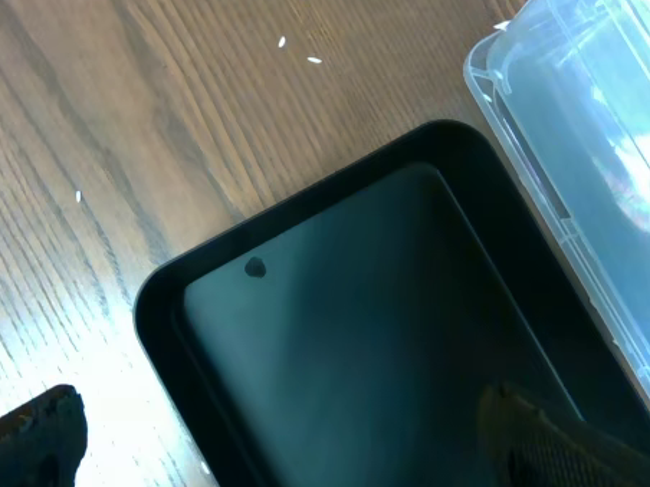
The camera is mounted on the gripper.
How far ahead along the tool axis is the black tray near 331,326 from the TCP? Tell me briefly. Approximately 134 millimetres.
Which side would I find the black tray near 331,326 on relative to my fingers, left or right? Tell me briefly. Should be right.
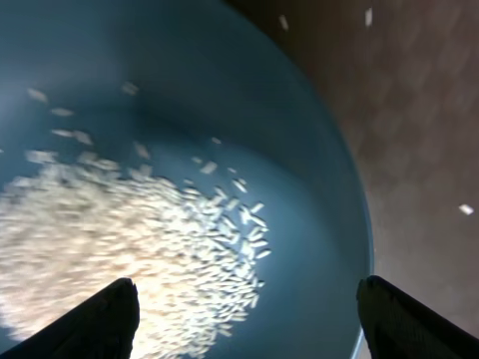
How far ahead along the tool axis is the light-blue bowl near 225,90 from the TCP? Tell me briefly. Approximately 72 millimetres.
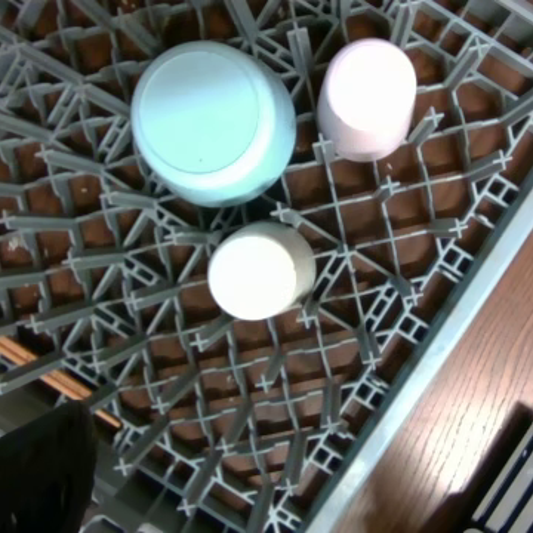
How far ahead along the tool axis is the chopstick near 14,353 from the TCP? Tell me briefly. Approximately 270 millimetres.
